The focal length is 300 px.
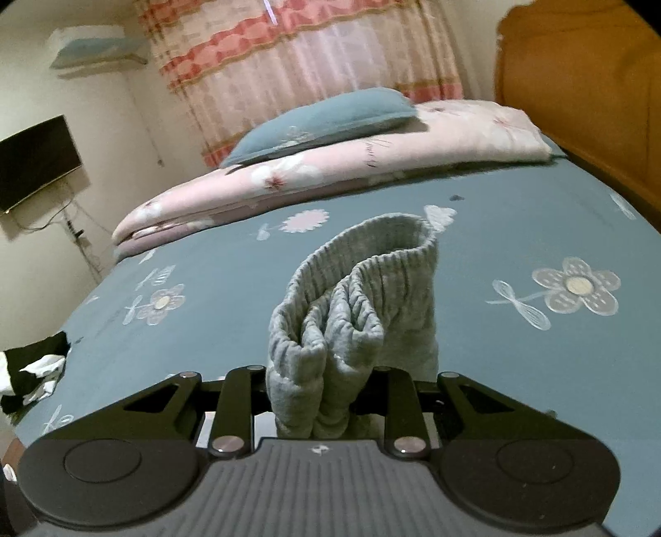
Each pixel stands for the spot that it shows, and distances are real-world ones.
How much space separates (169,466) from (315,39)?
258.7 cm

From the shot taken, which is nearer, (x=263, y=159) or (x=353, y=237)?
(x=353, y=237)

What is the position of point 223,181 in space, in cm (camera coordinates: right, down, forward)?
(-36.1, -37.9, 106.0)

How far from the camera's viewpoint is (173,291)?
31.40 inches

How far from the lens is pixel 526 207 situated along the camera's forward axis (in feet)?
1.870

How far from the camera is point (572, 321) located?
0.318 metres

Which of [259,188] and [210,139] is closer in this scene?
[259,188]

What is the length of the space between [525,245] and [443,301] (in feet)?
0.705

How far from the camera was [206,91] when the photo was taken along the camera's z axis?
217.1 cm

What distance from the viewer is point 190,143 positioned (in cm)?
251.4

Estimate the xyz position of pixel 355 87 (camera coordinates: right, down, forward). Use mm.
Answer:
(270, -1509, 2018)

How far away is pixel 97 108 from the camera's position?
5.448ft

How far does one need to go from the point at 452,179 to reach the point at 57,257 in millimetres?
2125

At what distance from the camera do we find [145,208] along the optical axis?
123.2 centimetres

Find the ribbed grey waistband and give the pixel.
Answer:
(364, 298)

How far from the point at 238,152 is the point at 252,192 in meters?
0.193

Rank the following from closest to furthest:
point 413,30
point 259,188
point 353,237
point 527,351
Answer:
1. point 353,237
2. point 527,351
3. point 259,188
4. point 413,30

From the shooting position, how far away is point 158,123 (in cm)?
234.5
